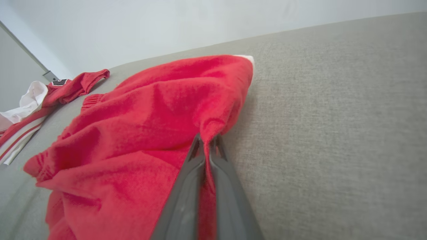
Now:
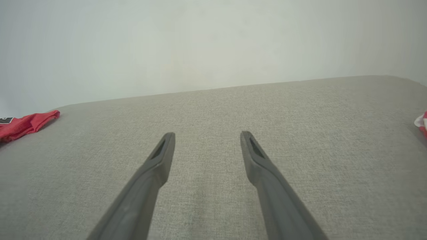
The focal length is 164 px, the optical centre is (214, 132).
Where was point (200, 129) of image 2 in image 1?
[309, 78]
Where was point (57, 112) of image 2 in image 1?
[107, 72]
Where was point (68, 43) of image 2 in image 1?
out of view
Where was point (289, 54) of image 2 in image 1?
out of view
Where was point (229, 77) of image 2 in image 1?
[316, 7]
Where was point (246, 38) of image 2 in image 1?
out of view
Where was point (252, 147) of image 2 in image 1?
on the gripper
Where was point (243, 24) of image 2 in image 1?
out of view
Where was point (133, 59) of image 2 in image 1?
out of view
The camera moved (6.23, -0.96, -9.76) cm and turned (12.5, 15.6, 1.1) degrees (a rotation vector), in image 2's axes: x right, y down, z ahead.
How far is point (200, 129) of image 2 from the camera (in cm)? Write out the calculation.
In image 1: (309, 78)
Lens distortion: small
Without the rotation = (309, 78) rotated by (-12.5, -15.6, -1.1) degrees = (253, 118)
Shift in x = 253 − 200 = 53 px
Pixels from centre = 253 − 214 = 39 px
Depth = (focal length × move right − pixels from centre × move ahead) / shift = (164 × 6.23 − 39 × (-9.76)) / 53 = (1021.72 − (-380.64)) / 53 = 1402.36 / 53 = 26.5 cm
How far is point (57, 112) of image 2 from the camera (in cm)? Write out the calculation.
In image 1: (107, 72)
Lens distortion: too large to triangulate
Estimated depth ≈ 42.0 cm
